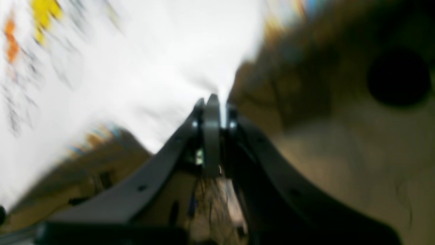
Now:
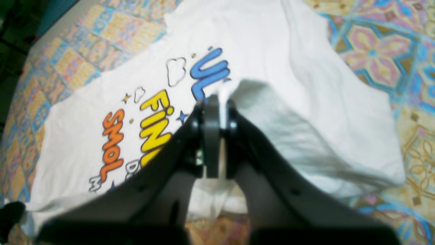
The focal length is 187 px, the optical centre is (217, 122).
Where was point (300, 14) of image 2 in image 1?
out of view
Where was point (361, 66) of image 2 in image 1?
out of view
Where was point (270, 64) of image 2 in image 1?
out of view
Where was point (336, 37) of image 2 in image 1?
out of view
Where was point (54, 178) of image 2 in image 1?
out of view
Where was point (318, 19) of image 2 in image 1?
out of view
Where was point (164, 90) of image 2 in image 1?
out of view
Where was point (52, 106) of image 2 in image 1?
out of view
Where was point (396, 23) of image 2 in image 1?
out of view
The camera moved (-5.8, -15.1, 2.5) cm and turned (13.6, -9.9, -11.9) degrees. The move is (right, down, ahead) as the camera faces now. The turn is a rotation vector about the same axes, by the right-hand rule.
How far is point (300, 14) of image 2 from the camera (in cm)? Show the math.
Same point in image 1: out of view, so can't triangulate
Depth ≈ 27.6 cm
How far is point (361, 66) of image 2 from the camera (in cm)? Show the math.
Same point in image 1: out of view, so can't triangulate
Depth ≈ 21.7 cm
